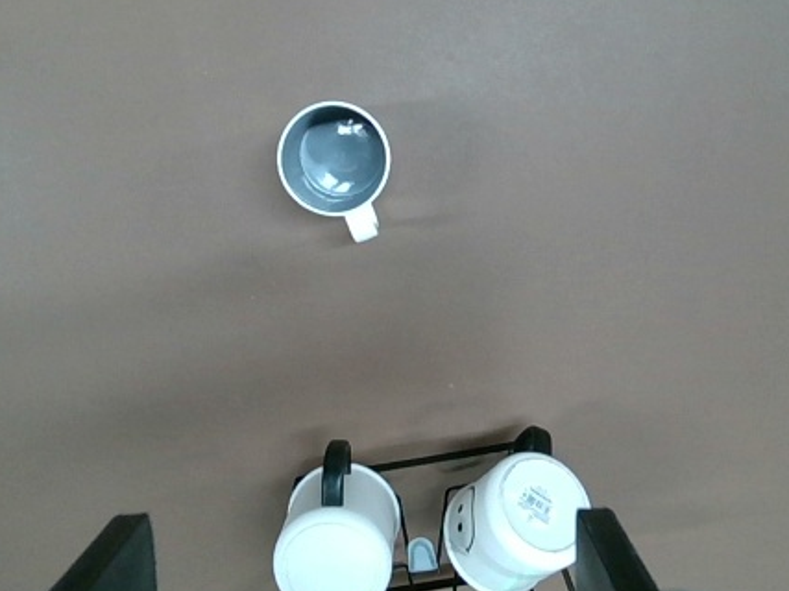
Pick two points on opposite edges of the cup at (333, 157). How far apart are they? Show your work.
Physical span ≈ 8.8 cm
Endpoints: (323, 214), (344, 101)
Span in pixels = √((344 − 323)² + (214 − 101)²) = 115 px
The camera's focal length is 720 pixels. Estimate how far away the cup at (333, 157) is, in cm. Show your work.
Depth = focal length × physical span ÷ span in pixels = 720 × 8.8 ÷ 115 = 55.1 cm
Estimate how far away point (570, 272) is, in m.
0.620
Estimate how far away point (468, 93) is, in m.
0.595
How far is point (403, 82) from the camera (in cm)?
59.4
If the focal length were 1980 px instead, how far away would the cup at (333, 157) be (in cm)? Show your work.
Depth = focal length × physical span ÷ span in pixels = 1980 × 8.8 ÷ 115 = 151.5 cm
